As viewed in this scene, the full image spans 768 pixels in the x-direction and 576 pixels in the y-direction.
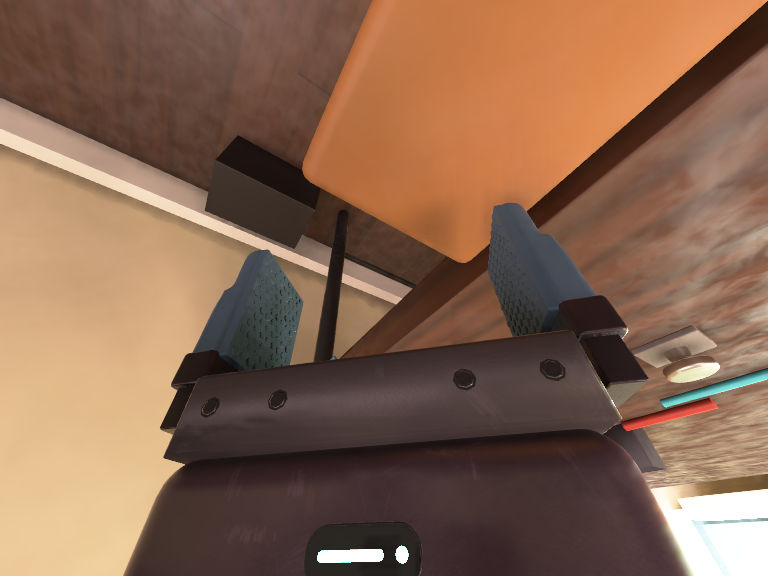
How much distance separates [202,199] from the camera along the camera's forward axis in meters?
0.960

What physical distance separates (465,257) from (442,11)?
0.099m

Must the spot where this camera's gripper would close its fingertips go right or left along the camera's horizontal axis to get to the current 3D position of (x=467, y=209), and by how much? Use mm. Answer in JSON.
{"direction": "right", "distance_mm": 39}

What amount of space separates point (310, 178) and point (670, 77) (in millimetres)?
133

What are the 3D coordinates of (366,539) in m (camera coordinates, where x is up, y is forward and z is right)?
(-0.040, 0.045, -0.003)

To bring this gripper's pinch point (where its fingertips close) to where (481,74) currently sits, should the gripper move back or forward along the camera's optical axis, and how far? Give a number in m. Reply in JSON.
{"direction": "back", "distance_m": 0.037}

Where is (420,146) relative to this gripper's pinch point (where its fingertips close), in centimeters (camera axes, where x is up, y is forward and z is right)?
(4.3, -2.0, 1.4)

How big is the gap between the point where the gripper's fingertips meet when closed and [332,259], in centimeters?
76.2

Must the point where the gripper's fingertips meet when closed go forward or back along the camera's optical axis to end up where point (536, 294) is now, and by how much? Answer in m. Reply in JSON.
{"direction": "back", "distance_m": 0.049}

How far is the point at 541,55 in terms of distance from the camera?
9.1 centimetres

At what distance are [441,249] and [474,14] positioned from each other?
0.090 m

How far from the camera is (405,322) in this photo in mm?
310

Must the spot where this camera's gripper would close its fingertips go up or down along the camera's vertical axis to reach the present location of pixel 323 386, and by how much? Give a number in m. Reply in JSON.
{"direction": "down", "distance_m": 0.036}

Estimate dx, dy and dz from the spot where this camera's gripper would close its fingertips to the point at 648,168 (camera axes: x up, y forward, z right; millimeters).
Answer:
(59, 39, 159)

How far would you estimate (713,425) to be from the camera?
548 millimetres

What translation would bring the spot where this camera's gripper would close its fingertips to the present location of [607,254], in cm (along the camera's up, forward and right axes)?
(1.4, 8.9, 17.4)

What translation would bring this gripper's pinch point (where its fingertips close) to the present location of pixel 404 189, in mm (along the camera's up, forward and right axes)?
(31, -7, 9)

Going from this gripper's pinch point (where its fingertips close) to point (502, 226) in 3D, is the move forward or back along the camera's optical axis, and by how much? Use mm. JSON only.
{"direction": "back", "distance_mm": 28}

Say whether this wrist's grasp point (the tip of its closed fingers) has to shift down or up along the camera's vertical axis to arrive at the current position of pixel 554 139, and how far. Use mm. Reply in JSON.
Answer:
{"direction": "up", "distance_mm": 45}

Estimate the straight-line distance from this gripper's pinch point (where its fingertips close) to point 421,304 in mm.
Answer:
172
